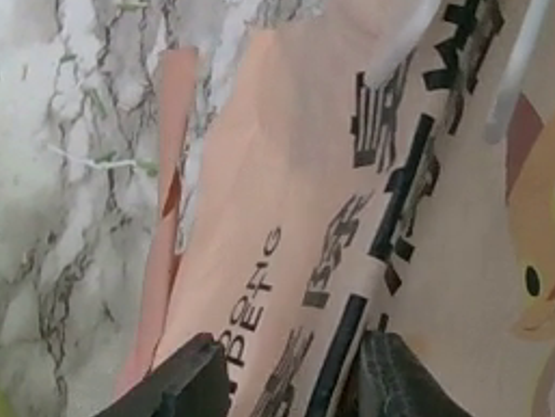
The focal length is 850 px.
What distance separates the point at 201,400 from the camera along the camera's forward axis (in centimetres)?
11.7

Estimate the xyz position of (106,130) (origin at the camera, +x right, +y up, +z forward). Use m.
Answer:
(-0.065, 0.029, 0.329)

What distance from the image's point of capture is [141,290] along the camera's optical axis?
1.044 ft

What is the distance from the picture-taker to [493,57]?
0.490 feet

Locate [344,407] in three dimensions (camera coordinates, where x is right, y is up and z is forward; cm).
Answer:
(1.1, -3.2, 13.6)

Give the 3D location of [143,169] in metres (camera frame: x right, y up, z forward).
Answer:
(-0.050, 0.014, 0.325)

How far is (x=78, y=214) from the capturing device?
326 mm

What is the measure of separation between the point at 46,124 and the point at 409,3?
21.5 centimetres

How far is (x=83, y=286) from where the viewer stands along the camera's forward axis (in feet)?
1.057

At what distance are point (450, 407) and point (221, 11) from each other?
250 millimetres

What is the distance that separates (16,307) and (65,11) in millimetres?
116

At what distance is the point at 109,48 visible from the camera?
1.094 ft

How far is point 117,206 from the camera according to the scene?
0.325 metres

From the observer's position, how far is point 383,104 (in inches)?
5.98

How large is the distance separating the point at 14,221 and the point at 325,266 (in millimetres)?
206

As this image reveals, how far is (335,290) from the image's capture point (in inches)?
5.75

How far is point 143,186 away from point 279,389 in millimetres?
190

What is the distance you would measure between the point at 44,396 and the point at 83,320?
32 mm
